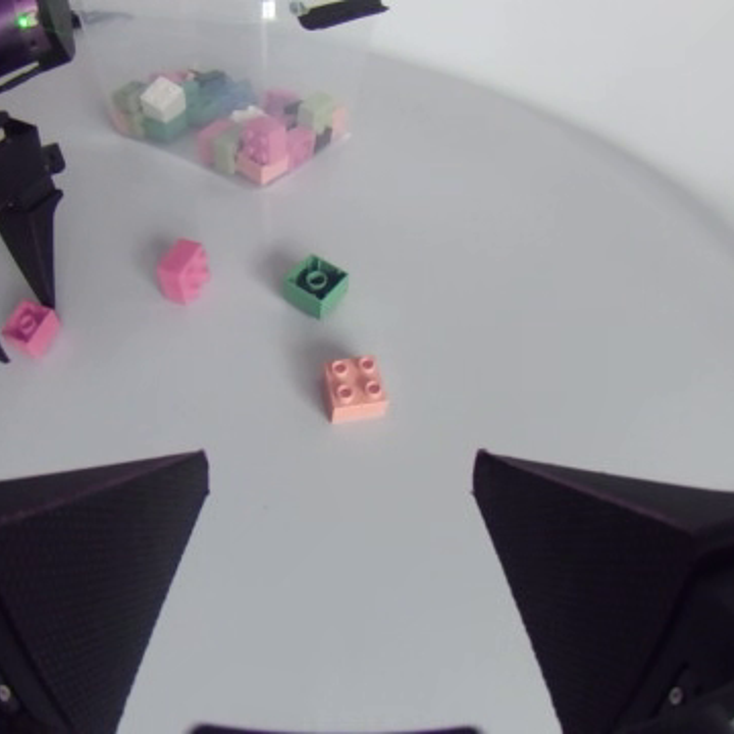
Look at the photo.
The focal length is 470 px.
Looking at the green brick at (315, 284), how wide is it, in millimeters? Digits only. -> 38
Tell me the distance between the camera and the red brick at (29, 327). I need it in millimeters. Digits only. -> 261
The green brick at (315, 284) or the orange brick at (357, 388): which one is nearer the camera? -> orange brick
